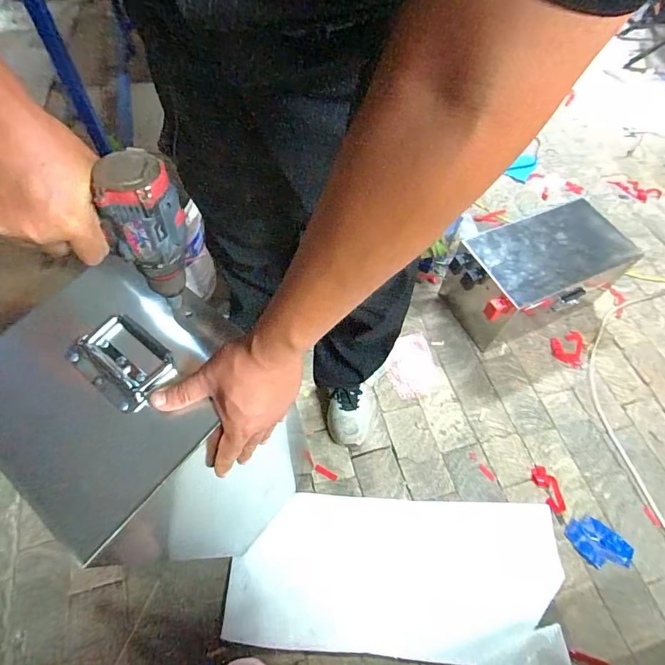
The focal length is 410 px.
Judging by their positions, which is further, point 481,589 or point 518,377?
point 518,377

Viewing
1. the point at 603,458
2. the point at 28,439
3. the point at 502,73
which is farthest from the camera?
the point at 603,458

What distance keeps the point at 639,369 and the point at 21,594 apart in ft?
5.538

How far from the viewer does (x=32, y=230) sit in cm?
31.2

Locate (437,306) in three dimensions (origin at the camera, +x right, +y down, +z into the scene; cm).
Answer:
(34.2, -8.5, 134.1)

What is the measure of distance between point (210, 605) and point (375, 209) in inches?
38.90

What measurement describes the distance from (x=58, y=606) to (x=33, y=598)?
0.056m

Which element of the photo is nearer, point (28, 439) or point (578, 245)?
point (28, 439)

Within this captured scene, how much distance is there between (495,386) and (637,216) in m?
1.062

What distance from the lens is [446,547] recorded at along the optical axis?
3.373ft

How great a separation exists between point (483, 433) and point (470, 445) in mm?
56

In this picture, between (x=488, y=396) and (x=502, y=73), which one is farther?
(x=488, y=396)

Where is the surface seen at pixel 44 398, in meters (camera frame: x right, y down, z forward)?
(-0.300, 0.069, 0.428)

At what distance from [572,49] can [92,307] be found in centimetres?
50.0

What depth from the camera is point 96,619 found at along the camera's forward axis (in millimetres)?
866

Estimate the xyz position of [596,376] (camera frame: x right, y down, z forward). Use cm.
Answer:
(77.7, 12.9, 121.2)

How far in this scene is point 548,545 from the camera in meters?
0.980

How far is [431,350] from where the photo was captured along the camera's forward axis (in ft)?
4.057

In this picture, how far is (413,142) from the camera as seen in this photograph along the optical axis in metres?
0.219

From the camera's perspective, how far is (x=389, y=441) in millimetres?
1090

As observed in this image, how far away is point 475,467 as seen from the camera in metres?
1.068

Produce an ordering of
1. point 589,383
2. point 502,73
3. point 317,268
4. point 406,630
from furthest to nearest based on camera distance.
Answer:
point 589,383, point 406,630, point 317,268, point 502,73

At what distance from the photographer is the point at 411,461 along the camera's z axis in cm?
107.2
